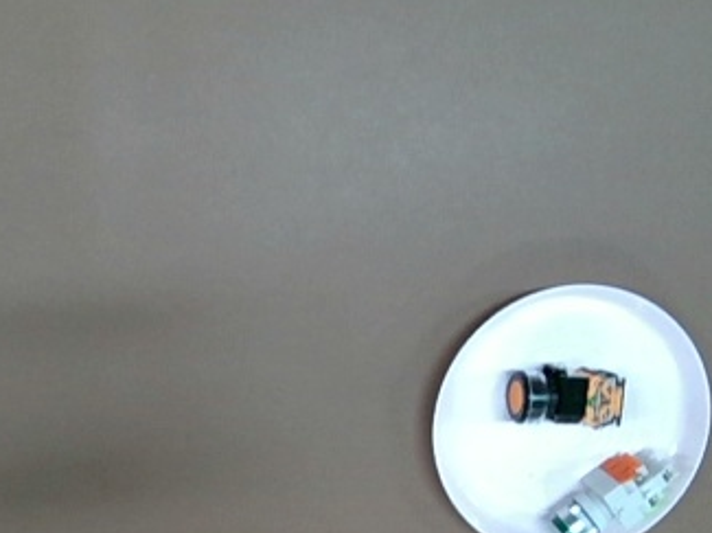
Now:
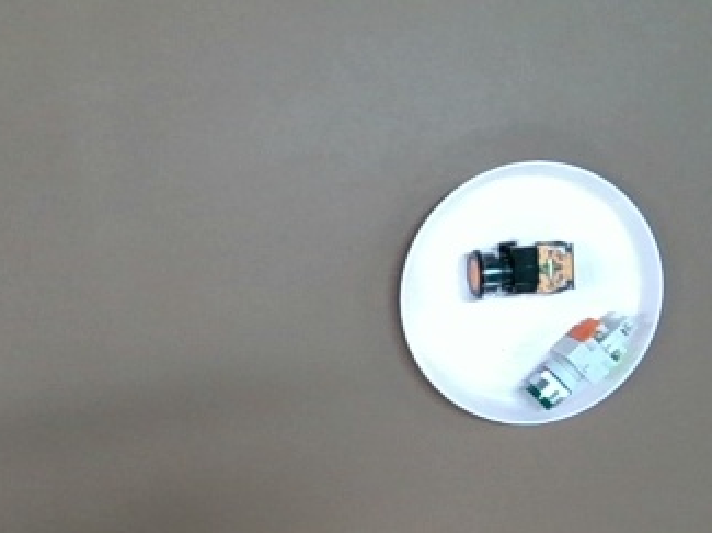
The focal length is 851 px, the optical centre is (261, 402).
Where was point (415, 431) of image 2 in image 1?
out of view
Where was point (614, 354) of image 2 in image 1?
[652, 499]
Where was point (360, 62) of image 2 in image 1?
[425, 150]
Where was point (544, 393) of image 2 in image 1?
[571, 529]
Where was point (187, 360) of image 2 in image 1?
[190, 449]
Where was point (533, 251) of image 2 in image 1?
[584, 382]
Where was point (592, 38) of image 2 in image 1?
[675, 159]
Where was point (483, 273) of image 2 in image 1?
[528, 398]
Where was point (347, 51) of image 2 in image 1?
[412, 136]
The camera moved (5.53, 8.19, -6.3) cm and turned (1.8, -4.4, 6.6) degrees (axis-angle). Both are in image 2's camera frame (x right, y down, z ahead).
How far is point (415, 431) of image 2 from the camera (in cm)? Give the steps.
Same point in image 1: out of view, so can't triangulate
Estimated depth: about 63.5 cm
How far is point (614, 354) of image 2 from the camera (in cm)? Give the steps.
Same point in image 1: (652, 499)
Lens distortion: small
With the camera's turn undone = (652, 499) rotated by (-1.8, 4.4, -6.6) degrees = (746, 479)
Parallax in x = 746 - 614 = 132 px
Pixels from centre = 746 - 261 = 485 px
Depth = (focal length * move right - pixels from centre * move ahead) / parallax = (851 * 5.53 - 485 * (-6.3)) / 132 = (4706.03 - (-3055.5)) / 132 = 7761.53 / 132 = 58.8 cm
